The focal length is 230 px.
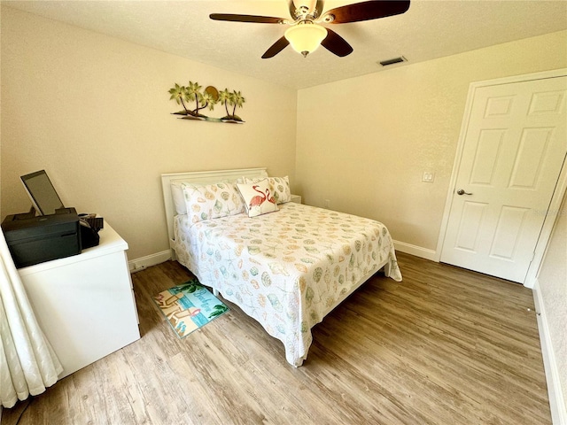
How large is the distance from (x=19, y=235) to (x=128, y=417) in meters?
1.13

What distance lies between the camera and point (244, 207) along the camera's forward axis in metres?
2.66

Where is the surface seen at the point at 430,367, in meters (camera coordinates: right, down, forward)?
(0.97, 1.03, 1.51)

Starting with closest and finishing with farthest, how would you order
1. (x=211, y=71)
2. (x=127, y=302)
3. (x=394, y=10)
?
(x=394, y=10)
(x=127, y=302)
(x=211, y=71)

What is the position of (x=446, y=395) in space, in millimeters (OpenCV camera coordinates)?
(961, 1076, 1339)

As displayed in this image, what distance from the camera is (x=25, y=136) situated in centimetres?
183

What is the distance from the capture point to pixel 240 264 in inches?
69.0

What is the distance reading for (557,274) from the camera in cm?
177

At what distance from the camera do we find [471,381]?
1.42 m

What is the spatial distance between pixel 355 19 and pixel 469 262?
2796 mm

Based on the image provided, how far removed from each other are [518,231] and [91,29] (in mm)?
4469

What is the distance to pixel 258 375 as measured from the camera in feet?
4.75

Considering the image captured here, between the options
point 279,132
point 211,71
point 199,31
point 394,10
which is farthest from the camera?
point 279,132

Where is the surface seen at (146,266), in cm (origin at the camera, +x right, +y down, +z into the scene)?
(-160, 64, 266)

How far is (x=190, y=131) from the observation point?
9.01 feet

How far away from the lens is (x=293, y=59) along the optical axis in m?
2.59

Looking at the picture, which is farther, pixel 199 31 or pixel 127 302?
pixel 199 31

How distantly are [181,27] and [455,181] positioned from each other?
3166mm

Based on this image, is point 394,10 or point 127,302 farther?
point 127,302

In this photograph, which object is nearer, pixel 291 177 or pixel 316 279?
pixel 316 279

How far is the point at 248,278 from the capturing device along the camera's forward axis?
1.70m

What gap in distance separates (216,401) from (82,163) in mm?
2275

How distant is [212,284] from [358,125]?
2.81 m
